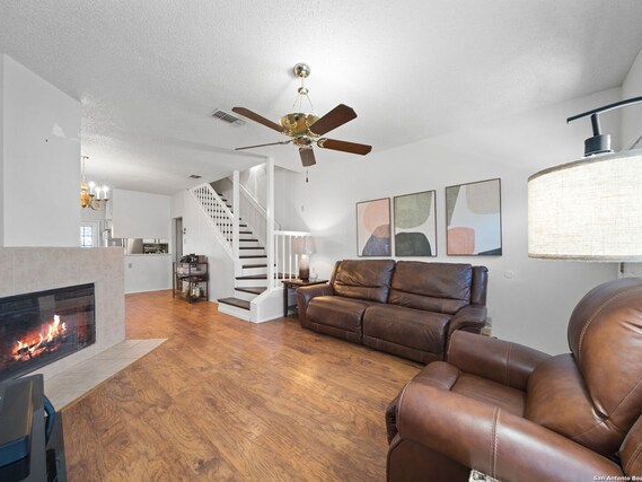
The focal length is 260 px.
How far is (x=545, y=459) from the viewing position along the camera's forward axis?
0.69m

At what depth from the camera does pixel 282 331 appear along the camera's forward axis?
11.6 feet

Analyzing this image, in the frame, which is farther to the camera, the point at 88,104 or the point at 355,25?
the point at 88,104

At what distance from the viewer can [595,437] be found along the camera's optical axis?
2.38ft

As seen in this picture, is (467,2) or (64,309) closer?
(467,2)

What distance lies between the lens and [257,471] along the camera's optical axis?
1.36 meters

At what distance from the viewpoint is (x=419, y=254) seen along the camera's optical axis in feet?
11.4

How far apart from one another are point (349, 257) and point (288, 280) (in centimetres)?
108

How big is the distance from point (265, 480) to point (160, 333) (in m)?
2.93

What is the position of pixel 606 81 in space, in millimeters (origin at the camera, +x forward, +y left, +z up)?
(2163, -2532, 1407)

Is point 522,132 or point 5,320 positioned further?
point 522,132

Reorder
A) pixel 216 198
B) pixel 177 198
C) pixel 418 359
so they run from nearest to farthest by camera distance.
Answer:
1. pixel 418 359
2. pixel 216 198
3. pixel 177 198

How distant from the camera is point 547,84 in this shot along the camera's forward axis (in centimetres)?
221

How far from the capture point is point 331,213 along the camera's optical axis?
4.52 m

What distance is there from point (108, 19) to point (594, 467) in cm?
301

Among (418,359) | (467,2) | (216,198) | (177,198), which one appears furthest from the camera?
(177,198)

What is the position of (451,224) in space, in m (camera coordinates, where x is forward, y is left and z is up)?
(3.16, -1.67, 0.21)

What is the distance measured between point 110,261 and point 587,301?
419 cm

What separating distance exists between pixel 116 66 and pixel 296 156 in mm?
2446

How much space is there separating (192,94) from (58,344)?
8.78 feet

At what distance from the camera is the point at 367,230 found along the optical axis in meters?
3.99

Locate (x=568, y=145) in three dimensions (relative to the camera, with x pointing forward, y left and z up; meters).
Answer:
(2.46, -2.48, 0.96)

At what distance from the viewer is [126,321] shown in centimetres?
417
